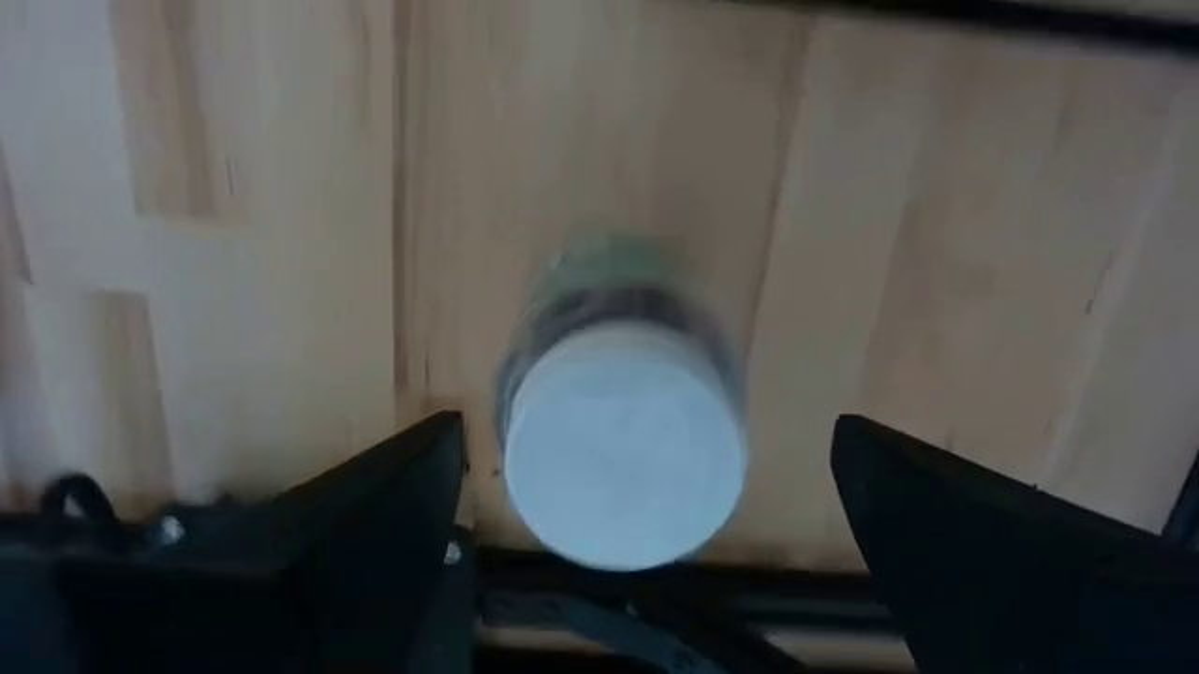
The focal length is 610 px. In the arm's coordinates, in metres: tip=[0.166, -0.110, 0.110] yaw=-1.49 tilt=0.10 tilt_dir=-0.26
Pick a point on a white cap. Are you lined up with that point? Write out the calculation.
White cap: at (624, 444)
Spot straight below the gripper: (651, 419)
Gap right in the image ≈ -0.005 m
Gap up in the image ≈ -0.006 m
Image right, in the arm's axes = (cos(yaw), sin(yaw)) = (cos(-1.49), sin(-1.49)) = (0.081, -0.997)
Image up, in the arm's axes = (-sin(yaw), cos(yaw)) = (0.997, 0.081)
Move = gap right × image right + gap up × image up = -0.005 × (0.081, -0.997) + (-0.006) × (0.997, 0.081) = (-0.006, 0.004) m
Target = tip + move = (0.166, -0.110) + (-0.006, 0.004) = (0.160, -0.106) m
Length of the move = √((-0.006)² + 0.004²) = 0.007 m
Lined up (within 0.02 m)? 0.007 < 0.02, so yes
